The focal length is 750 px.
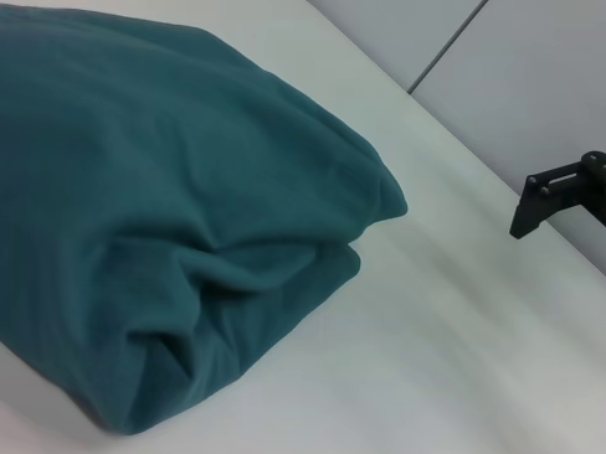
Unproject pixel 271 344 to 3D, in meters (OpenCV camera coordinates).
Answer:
(-0.015, 0.054, 0.347)

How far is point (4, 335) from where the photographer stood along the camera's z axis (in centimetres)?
25.8

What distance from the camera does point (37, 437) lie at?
0.796 feet

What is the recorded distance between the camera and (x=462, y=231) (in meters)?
0.633

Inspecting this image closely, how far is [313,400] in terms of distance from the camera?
1.127ft

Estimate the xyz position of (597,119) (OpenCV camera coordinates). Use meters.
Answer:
(0.308, -0.112, 0.793)

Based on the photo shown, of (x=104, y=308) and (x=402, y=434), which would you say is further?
(x=402, y=434)

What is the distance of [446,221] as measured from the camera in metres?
0.627

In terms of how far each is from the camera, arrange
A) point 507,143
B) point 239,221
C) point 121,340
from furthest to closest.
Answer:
point 507,143 > point 239,221 > point 121,340

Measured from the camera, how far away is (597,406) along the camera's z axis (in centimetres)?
53.9

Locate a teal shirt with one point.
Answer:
(104, 206)

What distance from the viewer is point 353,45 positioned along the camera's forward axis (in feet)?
2.861

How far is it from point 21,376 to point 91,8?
0.322 meters

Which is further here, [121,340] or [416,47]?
[416,47]

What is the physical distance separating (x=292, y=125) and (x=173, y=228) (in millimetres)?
120

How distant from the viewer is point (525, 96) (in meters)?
0.822

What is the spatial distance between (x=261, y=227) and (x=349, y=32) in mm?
610

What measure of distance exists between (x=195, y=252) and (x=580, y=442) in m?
0.308
